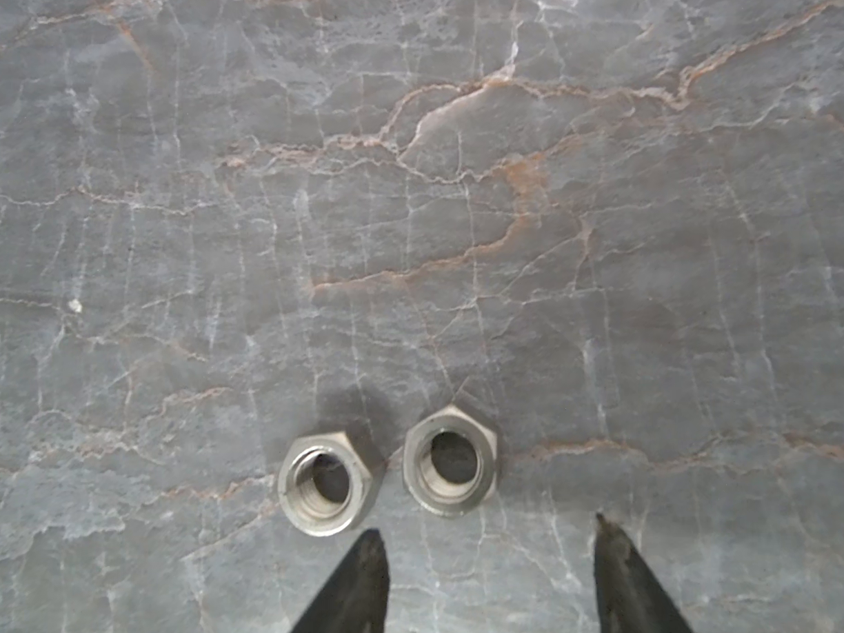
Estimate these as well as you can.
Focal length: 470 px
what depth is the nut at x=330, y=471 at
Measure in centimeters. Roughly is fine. 13 cm
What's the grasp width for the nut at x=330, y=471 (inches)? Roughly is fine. 1 in
